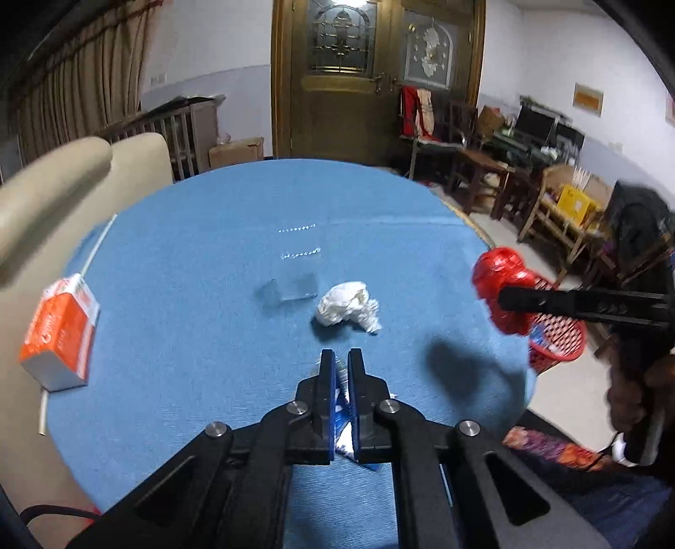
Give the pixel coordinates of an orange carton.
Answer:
[61,332]

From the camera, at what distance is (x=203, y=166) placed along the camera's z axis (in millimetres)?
1776

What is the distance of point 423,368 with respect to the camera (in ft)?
0.768

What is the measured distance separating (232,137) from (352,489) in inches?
109.46

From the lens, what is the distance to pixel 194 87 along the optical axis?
1.636 m

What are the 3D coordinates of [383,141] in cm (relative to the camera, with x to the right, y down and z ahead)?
(49.8, -158.0, 241.7)

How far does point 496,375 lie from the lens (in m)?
0.224

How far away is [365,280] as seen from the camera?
324 millimetres

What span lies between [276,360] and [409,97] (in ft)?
8.833

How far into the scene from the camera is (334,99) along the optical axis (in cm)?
205.5

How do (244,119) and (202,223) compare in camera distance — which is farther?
(244,119)

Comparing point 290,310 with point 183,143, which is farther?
point 183,143

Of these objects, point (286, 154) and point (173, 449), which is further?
point (286, 154)

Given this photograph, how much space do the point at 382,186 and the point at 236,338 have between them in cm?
48.0

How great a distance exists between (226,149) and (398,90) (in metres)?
1.768

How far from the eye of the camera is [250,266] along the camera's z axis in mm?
337

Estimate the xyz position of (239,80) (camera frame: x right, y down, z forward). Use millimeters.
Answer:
(-919, -1961, 1719)

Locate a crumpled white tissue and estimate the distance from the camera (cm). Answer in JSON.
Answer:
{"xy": [348, 304], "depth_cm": 23.4}

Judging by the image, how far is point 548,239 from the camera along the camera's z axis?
1.447 metres

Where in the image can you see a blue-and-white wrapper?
[343, 416]
